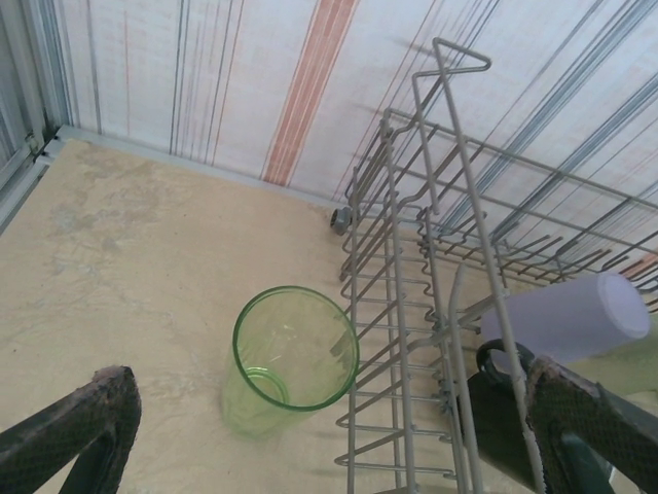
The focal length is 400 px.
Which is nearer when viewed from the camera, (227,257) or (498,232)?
(227,257)

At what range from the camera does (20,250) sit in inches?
14.39

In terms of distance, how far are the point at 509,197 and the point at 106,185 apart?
1.684 feet

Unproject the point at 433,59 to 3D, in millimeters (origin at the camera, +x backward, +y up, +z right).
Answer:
(-417, 194, 113)

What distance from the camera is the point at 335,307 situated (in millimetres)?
278

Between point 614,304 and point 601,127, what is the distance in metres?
0.247

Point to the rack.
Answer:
(392, 237)

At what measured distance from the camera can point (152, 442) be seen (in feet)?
1.031

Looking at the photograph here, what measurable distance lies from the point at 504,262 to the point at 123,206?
0.513m

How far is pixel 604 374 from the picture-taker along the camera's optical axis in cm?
42.1

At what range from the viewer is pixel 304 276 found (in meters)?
0.457

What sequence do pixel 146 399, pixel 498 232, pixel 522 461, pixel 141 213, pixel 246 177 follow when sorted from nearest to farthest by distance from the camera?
pixel 522 461 → pixel 146 399 → pixel 141 213 → pixel 246 177 → pixel 498 232

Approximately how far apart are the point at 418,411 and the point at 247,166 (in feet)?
1.189

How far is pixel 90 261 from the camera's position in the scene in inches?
15.05

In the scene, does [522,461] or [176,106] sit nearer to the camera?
[522,461]

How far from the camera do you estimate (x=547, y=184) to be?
1.779 feet

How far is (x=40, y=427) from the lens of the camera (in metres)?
0.063

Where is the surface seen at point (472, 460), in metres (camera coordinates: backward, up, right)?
(-0.180, -0.098, 0.067)
